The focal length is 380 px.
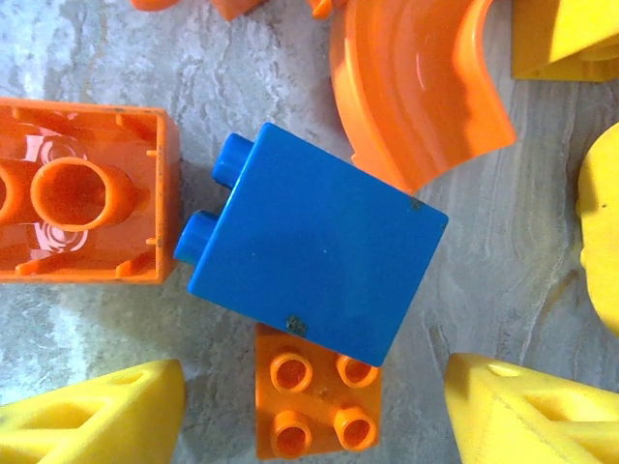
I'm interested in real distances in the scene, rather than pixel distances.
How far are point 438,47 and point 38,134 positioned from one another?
91 millimetres

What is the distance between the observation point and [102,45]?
8.5 centimetres

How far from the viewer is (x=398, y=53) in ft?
0.28

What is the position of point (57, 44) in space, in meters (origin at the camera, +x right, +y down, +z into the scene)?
(-0.056, -0.042, 0.083)

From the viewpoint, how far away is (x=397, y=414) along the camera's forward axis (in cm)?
10.7

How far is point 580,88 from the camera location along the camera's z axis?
0.11 meters

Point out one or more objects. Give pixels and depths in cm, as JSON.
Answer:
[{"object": "blue brick", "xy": [314, 280], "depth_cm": 6.6}, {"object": "small orange brick", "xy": [319, 410], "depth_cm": 9.0}]

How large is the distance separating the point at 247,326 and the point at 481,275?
2.67 inches

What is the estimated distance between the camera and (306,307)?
0.217ft

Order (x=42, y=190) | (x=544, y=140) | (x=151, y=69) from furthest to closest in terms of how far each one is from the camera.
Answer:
(x=544, y=140) → (x=151, y=69) → (x=42, y=190)

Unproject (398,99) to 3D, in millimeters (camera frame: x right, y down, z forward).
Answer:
(21, -31, 88)

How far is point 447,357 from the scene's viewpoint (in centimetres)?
10.9

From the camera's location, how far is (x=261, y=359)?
0.285 ft

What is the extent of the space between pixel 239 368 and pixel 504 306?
0.257 feet

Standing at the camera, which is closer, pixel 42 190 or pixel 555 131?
pixel 42 190

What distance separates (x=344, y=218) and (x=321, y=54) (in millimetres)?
51

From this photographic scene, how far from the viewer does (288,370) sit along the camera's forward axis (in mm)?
87

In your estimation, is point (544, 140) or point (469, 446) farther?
point (544, 140)
